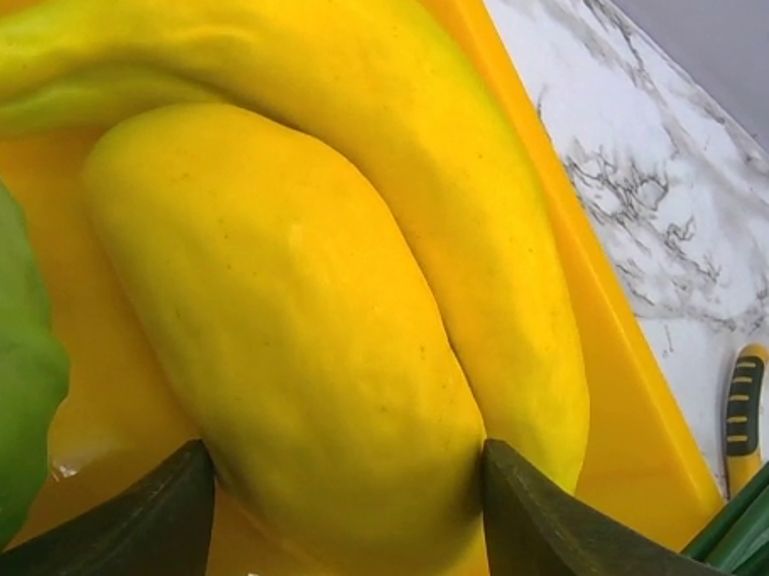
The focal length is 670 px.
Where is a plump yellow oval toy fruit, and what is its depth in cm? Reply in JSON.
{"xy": [281, 298], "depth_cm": 11.0}
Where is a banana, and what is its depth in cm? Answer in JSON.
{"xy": [318, 46], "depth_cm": 11.6}
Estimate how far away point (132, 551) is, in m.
0.093
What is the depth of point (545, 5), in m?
0.290
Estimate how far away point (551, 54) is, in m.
0.286
